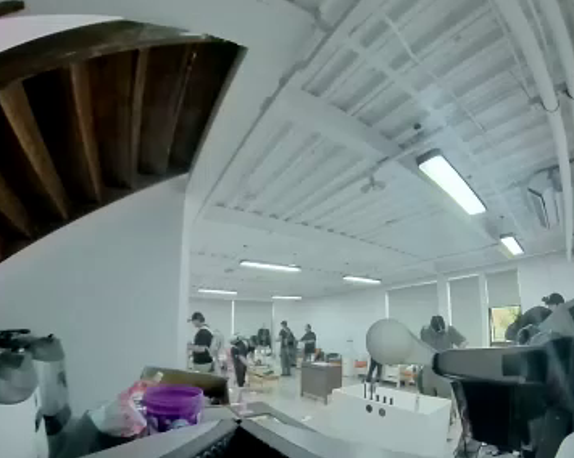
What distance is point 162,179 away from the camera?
73.57 inches

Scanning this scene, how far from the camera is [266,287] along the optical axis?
16.115ft

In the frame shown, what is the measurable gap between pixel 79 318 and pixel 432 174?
2.718 meters

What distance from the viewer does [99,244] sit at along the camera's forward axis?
1.481 m

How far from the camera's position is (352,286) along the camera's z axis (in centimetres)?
567.8

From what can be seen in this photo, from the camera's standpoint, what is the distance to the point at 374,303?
5539mm

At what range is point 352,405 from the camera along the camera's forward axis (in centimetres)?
268.1

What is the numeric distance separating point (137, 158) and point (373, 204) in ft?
8.117

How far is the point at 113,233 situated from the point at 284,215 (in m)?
2.065

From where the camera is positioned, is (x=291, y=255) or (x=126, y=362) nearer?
(x=126, y=362)

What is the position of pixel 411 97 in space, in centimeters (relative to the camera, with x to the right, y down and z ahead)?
(85.7, -91.7, 163.6)

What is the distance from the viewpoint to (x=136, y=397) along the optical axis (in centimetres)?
53.5

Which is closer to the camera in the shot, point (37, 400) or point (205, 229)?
point (37, 400)

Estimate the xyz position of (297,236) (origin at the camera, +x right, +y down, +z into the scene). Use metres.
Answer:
(0.145, 0.097, 3.436)

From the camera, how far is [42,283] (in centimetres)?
114.7

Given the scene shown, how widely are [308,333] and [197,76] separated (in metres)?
4.973

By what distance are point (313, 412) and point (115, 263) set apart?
144.84 inches

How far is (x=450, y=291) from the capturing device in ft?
17.021

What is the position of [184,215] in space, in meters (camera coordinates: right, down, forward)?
(-0.858, -0.145, 1.996)

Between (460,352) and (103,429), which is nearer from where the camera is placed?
(460,352)

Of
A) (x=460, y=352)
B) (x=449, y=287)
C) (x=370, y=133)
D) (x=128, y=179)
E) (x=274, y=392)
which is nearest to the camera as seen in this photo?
(x=460, y=352)

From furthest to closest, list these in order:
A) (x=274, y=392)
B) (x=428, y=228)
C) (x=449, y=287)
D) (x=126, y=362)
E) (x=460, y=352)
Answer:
(x=449, y=287) → (x=274, y=392) → (x=428, y=228) → (x=126, y=362) → (x=460, y=352)

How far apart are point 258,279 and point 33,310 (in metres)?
4.014
